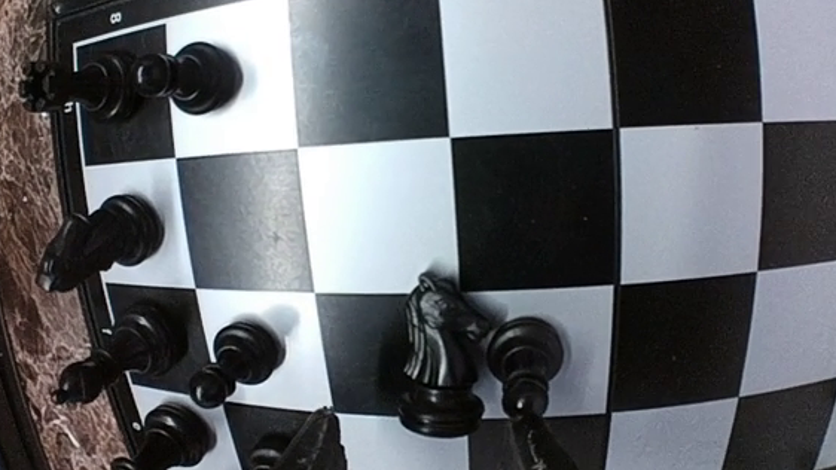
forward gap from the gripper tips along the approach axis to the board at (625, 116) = 2.6cm.
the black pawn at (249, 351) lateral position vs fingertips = Left: 3.9cm.
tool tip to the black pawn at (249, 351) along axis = 1.5cm.
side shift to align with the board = Right: 3.8cm.
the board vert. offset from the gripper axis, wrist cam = Up: 5.7cm.
